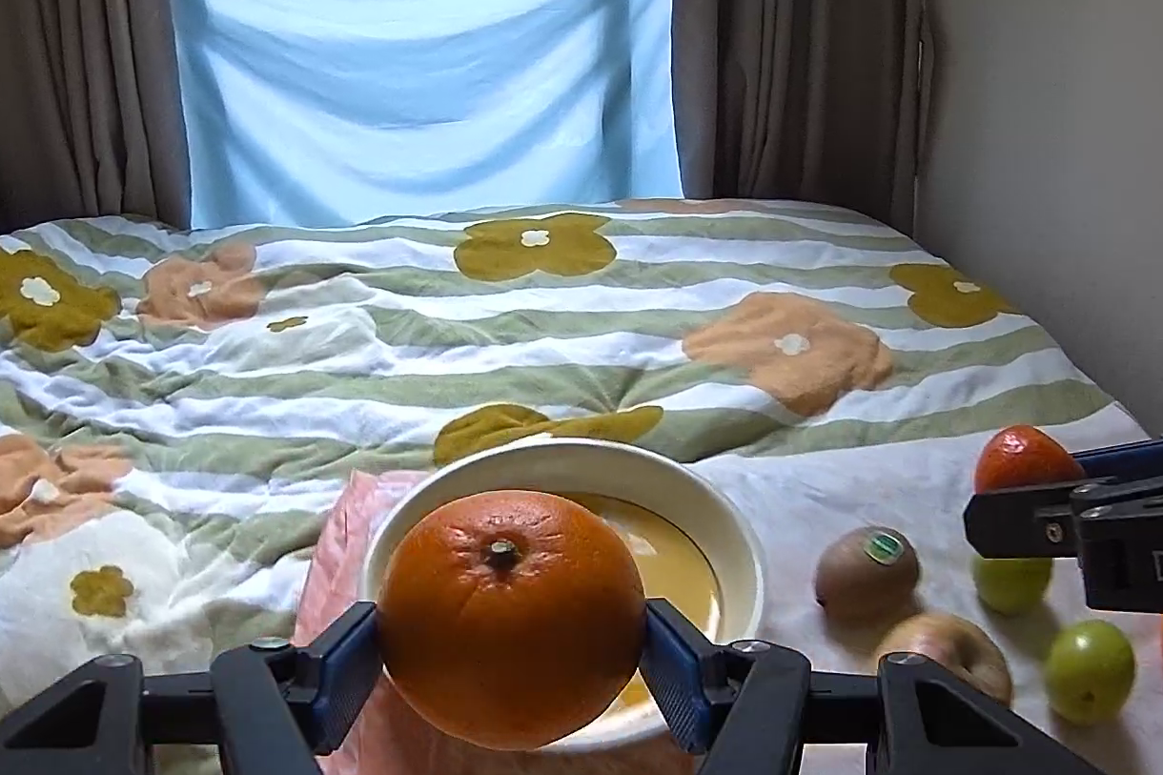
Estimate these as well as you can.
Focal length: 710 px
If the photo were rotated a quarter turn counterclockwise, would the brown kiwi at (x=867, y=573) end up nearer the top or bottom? Top
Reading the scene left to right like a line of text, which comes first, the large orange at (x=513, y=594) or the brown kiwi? The large orange
